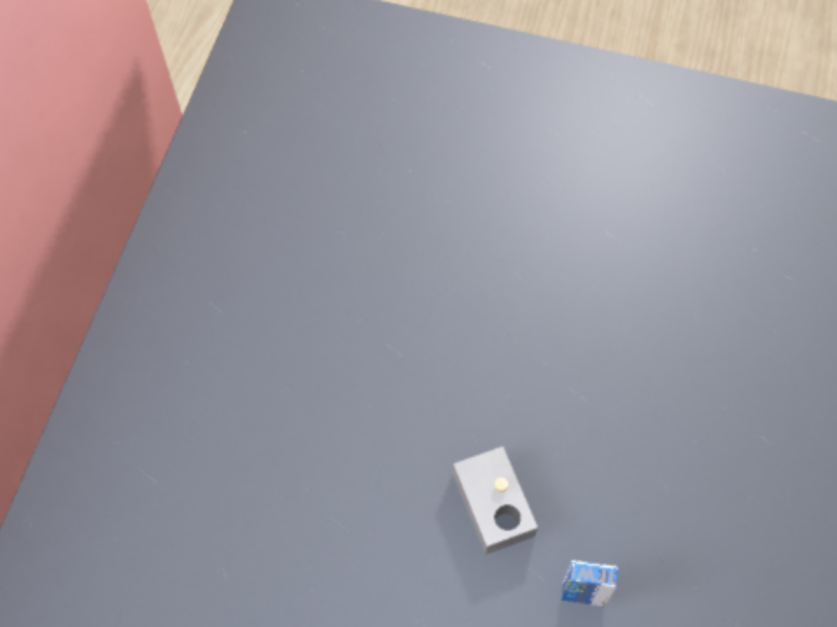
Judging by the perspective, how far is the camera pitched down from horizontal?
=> ~62°.
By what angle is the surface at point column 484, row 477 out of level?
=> ~0°.
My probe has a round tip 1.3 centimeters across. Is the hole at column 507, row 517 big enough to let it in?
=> Yes.
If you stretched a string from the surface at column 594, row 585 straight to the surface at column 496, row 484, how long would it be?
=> ~11.6 centimeters.
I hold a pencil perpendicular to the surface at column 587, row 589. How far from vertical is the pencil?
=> ~88°.
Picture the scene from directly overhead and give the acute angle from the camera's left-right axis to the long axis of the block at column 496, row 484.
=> ~70°.
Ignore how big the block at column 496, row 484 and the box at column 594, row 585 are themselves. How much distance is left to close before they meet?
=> ~4.3 centimeters.
